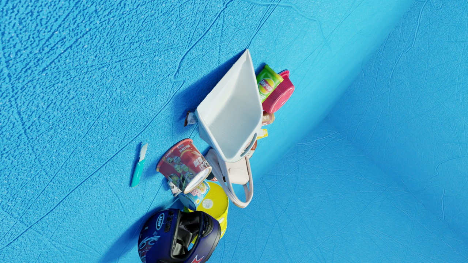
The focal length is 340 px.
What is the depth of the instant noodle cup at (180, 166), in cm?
97.7
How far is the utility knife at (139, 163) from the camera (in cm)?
84.6
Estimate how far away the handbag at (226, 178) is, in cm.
124.3
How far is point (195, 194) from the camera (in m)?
1.331
